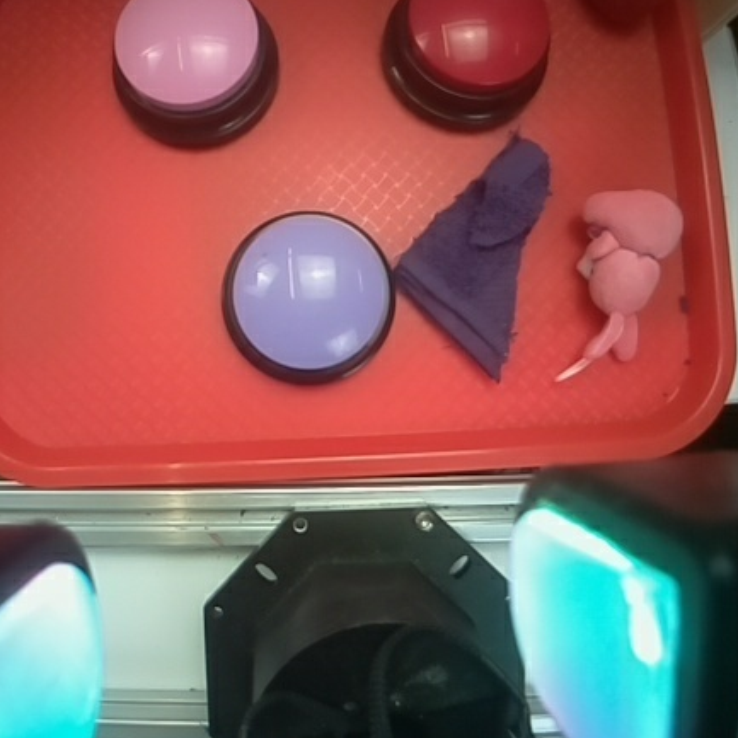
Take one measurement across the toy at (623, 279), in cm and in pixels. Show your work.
Real span ≈ 8.3 cm
Endpoints: (612, 351), (637, 190)
Span in the image = √((637 − 612)² + (351 − 190)²) = 163 px
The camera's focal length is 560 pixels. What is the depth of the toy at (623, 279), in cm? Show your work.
Distance from the camera = focal length × real span ÷ span in the image = 560 × 8.3 ÷ 163 = 28.5 cm
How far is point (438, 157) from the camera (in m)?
0.300
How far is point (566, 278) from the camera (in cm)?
29.7
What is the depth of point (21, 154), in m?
0.298
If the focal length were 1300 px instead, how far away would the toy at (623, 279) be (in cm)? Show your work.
Distance from the camera = focal length × real span ÷ span in the image = 1300 × 8.3 ÷ 163 = 66.2 cm
